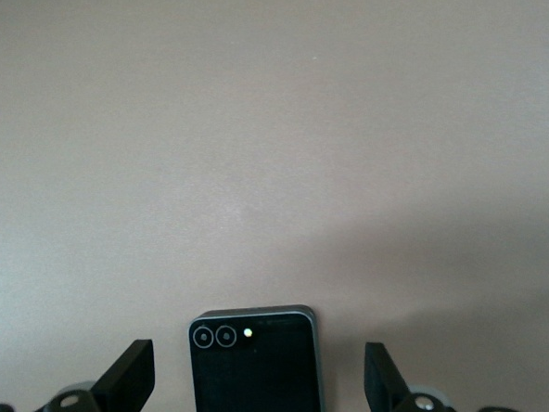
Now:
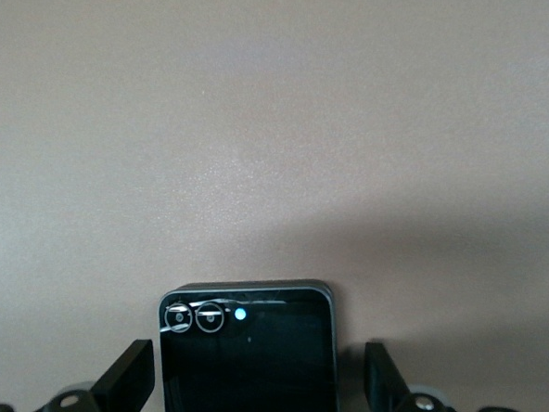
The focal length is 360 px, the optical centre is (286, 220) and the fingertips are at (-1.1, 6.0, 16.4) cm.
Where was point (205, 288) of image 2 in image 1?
[222, 314]
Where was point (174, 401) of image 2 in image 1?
[203, 409]
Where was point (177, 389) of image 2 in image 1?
[205, 397]
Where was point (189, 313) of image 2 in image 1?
[211, 333]
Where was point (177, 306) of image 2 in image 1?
[202, 329]
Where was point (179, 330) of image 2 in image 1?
[204, 346]
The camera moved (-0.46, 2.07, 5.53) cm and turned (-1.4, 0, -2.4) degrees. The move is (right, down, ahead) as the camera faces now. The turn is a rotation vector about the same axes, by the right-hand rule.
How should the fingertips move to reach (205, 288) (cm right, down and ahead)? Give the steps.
Match in image 1: (222, 314)
Lens distortion: small
Without the rotation = (222, 314) rotated by (1.4, 0, 2.4) degrees = (219, 302)
Disparity in x = 219 - 205 = 14 px
Pixels from centre = 219 - 286 = -67 px
Depth = (focal length × move right - pixels from centre × move ahead) / disparity = (360 × (-0.46) - (-67) × 5.53) / 14 = (-165.6 - (-370.51)) / 14 = 204.91 / 14 = 14.6 cm
Right of the camera = (x - centre x) × depth / focal length = (205 - 286) × 14.6 / 360 = -3.3 cm
Down from the camera = (y - centre y) × depth / focal length = (288 - 220) × 14.6 / 360 = 2.8 cm
Offset = (right, down, depth) - fingertips = (-3.3, 2.8, 14.6) - (-1.1, 6.0, 16.4) = (-2.2, -3.2, -1.8) cm
Between the fingers? no
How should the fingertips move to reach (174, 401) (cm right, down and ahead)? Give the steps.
Match in image 1: (203, 409)
Lens distortion: small
Without the rotation = (203, 409) rotated by (1.4, 0, 2.4) degrees = (196, 394)
Disparity in x = 196 - 174 = 22 px
Pixels from centre = 196 - 286 = -90 px
Depth = (focal length × move right - pixels from centre × move ahead) / disparity = (360 × (-0.46) - (-90) × 5.53) / 22 = (-165.6 - (-497.7)) / 22 = 332.1 / 22 = 15.1 cm
Right of the camera = (x - centre x) × depth / focal length = (174 - 286) × 15.1 / 360 = -4.7 cm
Down from the camera = (y - centre y) × depth / focal length = (401 - 220) × 15.1 / 360 = 7.6 cm
Offset = (right, down, depth) - fingertips = (-4.7, 7.6, 15.1) - (-1.1, 6.0, 16.4) = (-3.6, 1.6, -1.3) cm
Between the fingers? maybe
